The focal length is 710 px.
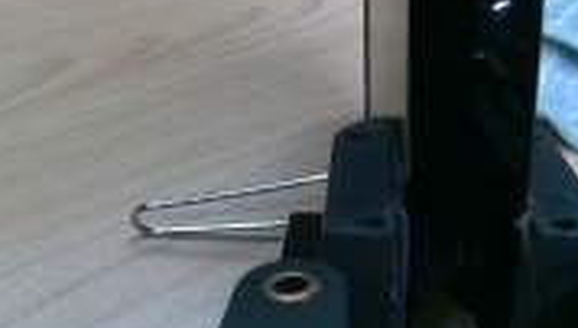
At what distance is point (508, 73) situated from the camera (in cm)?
7.3

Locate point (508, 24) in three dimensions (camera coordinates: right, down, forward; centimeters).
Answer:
(2.3, -1.5, 7.2)

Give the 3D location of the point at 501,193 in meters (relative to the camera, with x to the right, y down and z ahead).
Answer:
(0.024, 0.003, 0.078)

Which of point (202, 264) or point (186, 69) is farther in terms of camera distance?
point (186, 69)

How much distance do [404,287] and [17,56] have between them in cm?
22.9

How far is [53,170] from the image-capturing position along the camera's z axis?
23.8cm

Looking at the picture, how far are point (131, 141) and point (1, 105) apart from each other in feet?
0.154

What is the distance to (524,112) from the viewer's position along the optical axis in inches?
2.95

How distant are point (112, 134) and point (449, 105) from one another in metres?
0.194

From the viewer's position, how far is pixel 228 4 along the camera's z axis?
314 mm

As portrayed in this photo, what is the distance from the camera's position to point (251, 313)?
0.069 metres

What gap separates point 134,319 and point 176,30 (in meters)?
0.135

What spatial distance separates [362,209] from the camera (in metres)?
0.083

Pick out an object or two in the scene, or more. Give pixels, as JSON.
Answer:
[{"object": "bent metal wire", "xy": [215, 206]}]

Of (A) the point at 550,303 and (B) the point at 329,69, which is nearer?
(A) the point at 550,303

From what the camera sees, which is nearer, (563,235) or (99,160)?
(563,235)

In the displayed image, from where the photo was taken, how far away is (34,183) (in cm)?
23.4

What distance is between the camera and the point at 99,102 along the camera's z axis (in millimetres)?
262
